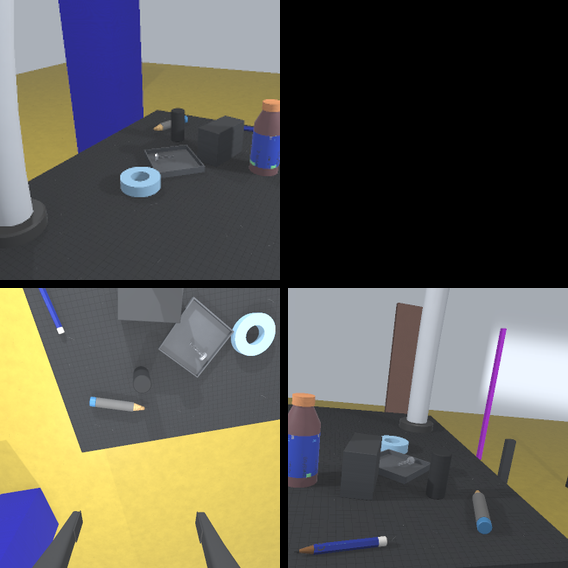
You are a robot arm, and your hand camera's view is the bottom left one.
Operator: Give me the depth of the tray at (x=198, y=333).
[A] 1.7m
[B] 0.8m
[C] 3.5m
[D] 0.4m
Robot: D
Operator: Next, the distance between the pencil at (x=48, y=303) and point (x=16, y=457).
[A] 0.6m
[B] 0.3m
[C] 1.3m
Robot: C
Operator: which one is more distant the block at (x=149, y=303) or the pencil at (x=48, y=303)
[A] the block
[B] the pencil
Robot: B
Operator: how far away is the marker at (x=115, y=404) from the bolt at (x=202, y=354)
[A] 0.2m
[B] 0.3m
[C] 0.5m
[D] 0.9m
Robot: A
